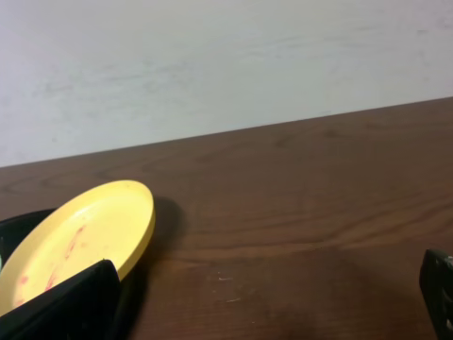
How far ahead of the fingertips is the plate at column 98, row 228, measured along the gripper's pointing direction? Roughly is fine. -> 9 in
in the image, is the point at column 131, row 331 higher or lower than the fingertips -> lower
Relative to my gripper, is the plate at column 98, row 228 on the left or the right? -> left
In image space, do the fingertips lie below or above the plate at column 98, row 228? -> below
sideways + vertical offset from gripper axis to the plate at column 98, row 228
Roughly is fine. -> left by 8 in, down by 6 in
